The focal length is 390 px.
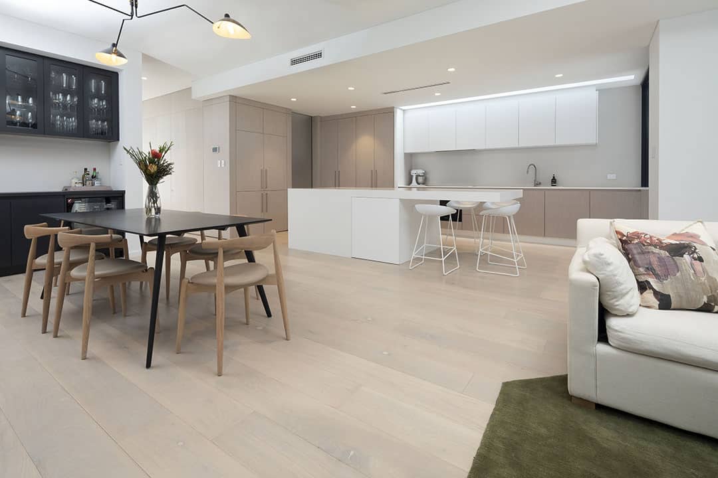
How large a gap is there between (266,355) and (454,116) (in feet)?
20.2

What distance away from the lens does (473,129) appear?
22.8 feet

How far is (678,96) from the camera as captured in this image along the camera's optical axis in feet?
12.0

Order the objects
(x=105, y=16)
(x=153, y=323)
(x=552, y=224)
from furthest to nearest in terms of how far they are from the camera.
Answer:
1. (x=552, y=224)
2. (x=105, y=16)
3. (x=153, y=323)

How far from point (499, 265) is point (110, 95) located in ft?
17.8

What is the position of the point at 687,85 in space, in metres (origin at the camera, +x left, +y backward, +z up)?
(-3.05, -3.63, 1.43)

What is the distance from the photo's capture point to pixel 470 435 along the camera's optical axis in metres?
1.51

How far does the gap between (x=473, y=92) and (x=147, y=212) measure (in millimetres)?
5302

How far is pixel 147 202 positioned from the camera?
302 centimetres

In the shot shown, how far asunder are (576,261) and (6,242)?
530 cm

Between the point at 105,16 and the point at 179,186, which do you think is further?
the point at 179,186

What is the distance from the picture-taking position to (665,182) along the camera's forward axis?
378 cm

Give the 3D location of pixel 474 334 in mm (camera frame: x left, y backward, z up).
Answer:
(-743, -2520, -619)

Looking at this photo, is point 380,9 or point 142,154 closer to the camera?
point 142,154

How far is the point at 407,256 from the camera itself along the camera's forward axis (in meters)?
4.78

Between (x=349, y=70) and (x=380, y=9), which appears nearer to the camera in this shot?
(x=380, y=9)

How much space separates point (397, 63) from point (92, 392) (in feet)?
15.1

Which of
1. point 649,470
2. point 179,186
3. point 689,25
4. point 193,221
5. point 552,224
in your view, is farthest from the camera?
point 179,186

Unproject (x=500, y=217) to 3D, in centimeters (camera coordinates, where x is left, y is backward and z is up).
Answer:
(-231, -639, 35)

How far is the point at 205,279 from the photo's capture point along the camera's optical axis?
214cm

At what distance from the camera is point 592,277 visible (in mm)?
1617

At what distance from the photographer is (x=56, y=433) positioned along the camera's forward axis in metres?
1.52

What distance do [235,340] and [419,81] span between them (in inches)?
187
